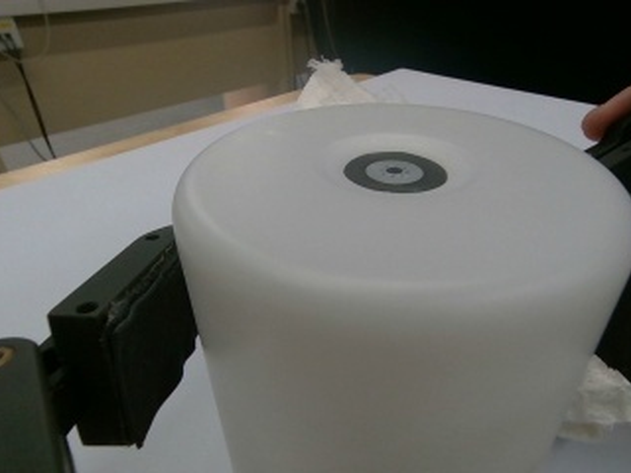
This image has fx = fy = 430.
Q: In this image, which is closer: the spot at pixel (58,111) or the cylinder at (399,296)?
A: the cylinder at (399,296)
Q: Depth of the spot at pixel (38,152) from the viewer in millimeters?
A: 1424 mm
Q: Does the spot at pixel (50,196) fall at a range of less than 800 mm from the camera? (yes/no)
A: yes
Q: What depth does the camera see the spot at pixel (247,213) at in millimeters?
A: 61 mm
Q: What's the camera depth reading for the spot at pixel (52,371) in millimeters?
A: 70 mm
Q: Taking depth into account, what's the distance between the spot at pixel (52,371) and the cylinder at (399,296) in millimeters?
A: 57 mm
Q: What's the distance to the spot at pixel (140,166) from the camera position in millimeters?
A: 380 mm
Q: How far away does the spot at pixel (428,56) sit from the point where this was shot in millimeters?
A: 1104 mm
